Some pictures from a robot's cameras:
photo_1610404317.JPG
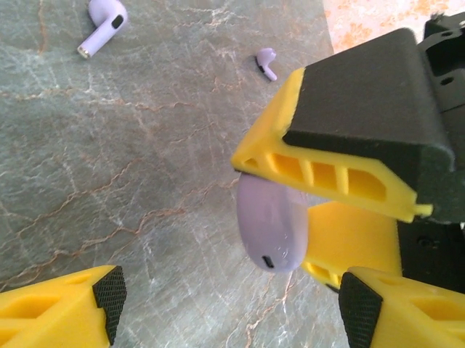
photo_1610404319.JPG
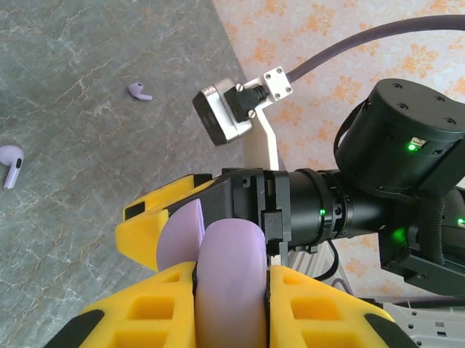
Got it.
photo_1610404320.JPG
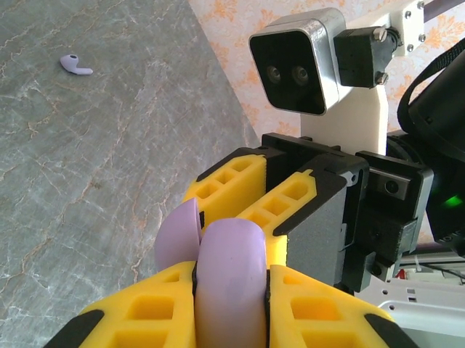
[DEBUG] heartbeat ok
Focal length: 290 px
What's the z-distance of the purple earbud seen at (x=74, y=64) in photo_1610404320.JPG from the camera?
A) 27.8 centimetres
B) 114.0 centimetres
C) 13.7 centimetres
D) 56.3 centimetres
A
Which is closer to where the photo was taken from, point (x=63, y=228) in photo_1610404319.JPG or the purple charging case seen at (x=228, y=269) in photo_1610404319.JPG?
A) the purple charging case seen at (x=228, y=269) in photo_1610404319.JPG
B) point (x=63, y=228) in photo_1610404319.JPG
A
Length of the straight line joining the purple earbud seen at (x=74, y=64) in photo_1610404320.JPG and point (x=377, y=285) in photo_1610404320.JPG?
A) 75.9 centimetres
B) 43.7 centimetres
B
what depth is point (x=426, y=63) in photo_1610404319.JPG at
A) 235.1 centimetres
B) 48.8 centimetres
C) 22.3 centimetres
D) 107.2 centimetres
B
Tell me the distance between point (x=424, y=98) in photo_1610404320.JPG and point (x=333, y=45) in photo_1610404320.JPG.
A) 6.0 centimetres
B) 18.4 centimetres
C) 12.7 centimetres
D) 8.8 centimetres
D
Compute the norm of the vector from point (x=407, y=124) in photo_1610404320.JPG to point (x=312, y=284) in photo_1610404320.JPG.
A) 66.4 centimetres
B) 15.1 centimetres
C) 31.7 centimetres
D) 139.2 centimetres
B
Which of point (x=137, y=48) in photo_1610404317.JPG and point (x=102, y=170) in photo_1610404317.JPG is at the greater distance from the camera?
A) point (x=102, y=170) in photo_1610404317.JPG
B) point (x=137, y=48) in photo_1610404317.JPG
B
